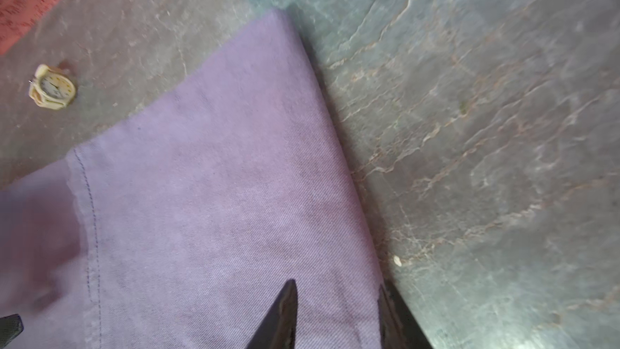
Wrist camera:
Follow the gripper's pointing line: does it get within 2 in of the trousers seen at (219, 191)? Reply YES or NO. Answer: NO
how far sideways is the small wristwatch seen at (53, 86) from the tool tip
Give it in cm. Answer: I'd say 32.8 cm left.
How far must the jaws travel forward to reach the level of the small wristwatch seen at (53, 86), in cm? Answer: Approx. 22.8 cm.
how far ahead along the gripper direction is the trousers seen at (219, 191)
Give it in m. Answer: Around 0.086 m forward.
